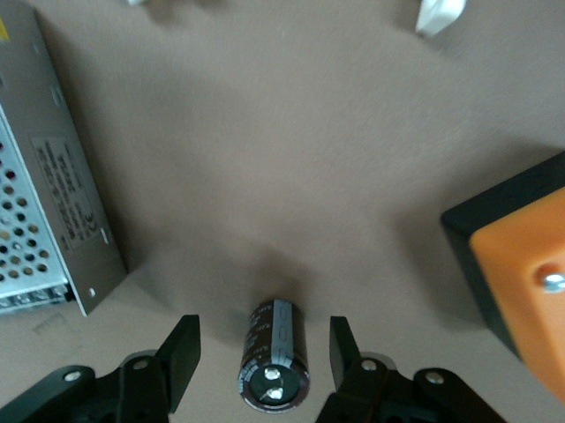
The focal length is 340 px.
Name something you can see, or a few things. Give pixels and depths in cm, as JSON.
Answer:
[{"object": "capacitor", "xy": [274, 363], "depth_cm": 13.1}]

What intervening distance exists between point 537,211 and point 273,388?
0.392 ft

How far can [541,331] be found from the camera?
0.387 feet

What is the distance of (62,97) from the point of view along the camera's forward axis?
147 mm

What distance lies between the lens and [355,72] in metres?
0.15

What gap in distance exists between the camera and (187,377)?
14.0 centimetres

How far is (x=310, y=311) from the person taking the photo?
0.18 metres

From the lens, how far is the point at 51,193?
130mm

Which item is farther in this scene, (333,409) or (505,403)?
(505,403)

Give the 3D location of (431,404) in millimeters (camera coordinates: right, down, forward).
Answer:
(41, 54, 96)

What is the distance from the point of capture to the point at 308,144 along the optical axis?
0.15 meters

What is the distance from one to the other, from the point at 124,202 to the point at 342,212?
0.10 metres

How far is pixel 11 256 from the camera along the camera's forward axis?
0.13 metres

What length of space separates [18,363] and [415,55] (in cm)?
25.3

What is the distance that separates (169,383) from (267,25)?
144 mm

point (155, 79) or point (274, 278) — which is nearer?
point (155, 79)

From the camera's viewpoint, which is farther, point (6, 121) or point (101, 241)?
point (101, 241)

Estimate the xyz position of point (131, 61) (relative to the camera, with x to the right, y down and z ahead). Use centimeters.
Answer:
(-6.6, -6.6, 14.6)
